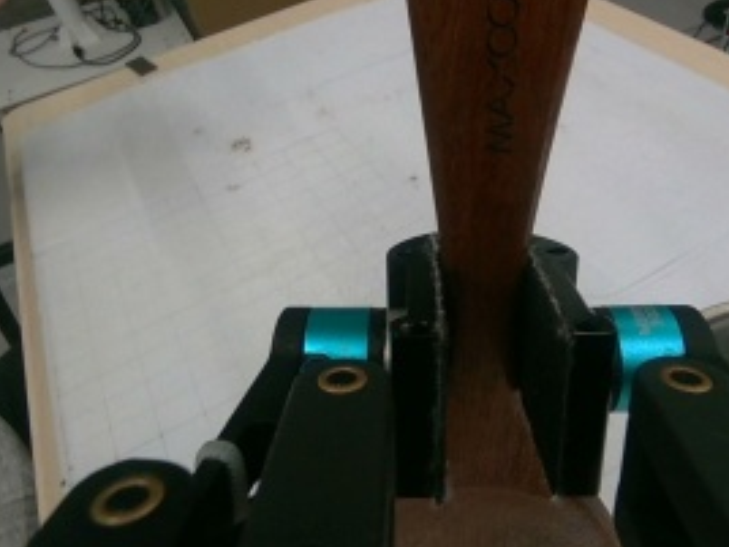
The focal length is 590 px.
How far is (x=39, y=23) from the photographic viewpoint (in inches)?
92.61

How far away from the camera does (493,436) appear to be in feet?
0.350

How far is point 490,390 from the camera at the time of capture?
0.329 ft

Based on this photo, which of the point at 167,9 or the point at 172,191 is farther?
the point at 167,9

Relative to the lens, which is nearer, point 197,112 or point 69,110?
point 197,112

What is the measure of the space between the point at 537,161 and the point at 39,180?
527 millimetres

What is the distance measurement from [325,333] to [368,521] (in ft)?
0.128

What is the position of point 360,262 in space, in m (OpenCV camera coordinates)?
(-0.002, -0.007, 0.372)

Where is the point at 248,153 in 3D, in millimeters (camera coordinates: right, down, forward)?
(-91, -96, 479)

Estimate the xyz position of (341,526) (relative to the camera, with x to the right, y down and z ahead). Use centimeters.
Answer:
(-0.2, 2.0, 4.8)

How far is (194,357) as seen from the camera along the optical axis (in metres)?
0.346

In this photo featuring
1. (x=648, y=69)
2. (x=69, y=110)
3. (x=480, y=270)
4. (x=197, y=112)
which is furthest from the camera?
(x=69, y=110)

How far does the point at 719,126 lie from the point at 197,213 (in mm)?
380

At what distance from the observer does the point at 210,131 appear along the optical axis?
1.685 feet

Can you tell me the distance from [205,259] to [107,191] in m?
0.136

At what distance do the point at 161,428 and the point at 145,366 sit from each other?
46 millimetres

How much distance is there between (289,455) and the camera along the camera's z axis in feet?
0.185

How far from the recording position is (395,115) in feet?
1.575

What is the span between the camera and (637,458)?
0.067 metres

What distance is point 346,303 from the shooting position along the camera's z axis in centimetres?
35.2

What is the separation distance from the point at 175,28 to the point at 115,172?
182.7cm

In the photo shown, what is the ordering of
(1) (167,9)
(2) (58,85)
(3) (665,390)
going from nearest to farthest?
(3) (665,390) < (2) (58,85) < (1) (167,9)

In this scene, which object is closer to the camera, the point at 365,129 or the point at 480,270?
the point at 480,270
